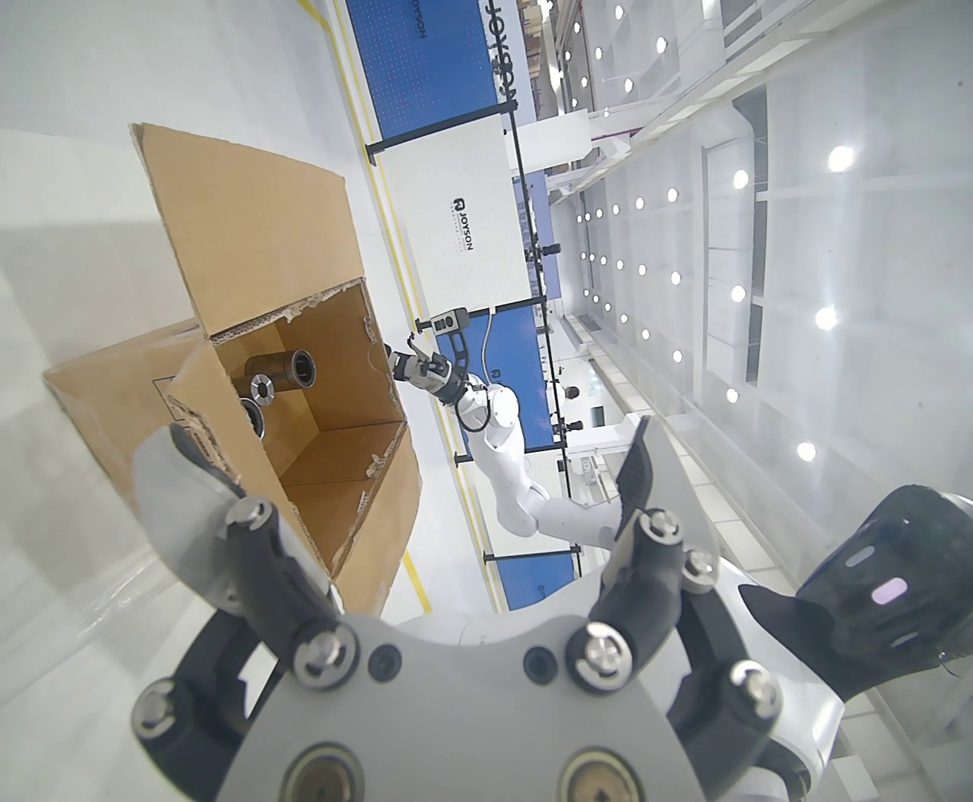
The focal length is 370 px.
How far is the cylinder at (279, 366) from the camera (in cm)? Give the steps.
Physical size ≈ 4.8 cm
Opposite edges: (278, 353), (283, 391)
Size in pixels = sqrt((283 - 278)^2 + (391 - 353)^2) = 38 px
Depth = focal length * physical size / size in pixels = 370 * 4.8 / 38 = 46.7 cm
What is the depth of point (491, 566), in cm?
420.3
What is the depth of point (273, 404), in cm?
49.3
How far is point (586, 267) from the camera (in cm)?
786.9
